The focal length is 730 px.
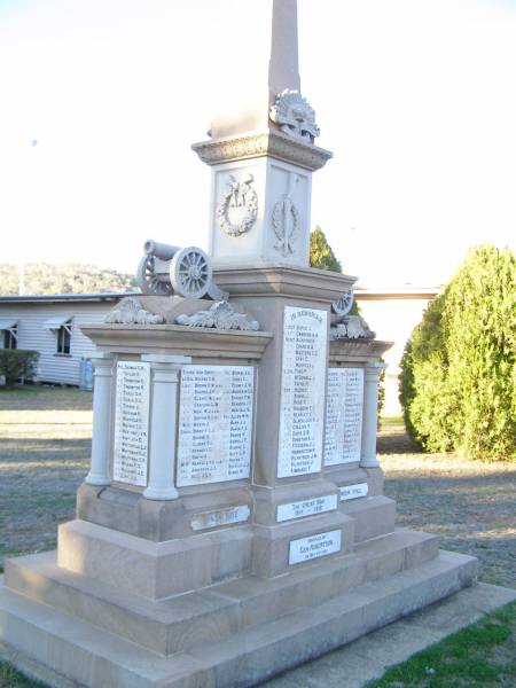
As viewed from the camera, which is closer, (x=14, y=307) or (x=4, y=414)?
(x=4, y=414)

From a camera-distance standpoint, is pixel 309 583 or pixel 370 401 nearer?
pixel 309 583

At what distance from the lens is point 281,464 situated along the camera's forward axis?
5488 mm

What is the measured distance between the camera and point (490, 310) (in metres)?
14.5

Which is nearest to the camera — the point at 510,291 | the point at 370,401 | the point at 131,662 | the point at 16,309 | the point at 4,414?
the point at 131,662

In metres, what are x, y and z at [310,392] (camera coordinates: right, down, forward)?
(0.41, 0.38, 5.73)

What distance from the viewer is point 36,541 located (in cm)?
725

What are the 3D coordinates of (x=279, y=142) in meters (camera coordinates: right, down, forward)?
(0.16, -1.54, 5.56)

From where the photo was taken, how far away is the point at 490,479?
1243 cm

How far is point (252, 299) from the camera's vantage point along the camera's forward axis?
5.57m

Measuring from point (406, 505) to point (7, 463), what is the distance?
20.8 ft

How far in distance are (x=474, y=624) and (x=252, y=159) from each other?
395cm

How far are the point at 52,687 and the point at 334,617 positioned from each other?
1.85 m

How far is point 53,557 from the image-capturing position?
5.40 meters

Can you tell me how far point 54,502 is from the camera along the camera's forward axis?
9.07 meters

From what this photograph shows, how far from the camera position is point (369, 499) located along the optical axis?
6.67m

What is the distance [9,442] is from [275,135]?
10499 mm

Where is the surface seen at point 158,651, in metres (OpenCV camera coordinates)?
(-0.57, 1.76, 4.16)

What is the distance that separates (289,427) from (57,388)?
25.1 metres

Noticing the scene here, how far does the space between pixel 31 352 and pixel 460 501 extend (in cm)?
2040

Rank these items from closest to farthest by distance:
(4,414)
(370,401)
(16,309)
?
(370,401)
(4,414)
(16,309)

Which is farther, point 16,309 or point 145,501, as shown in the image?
point 16,309

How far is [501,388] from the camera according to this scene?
46.8ft
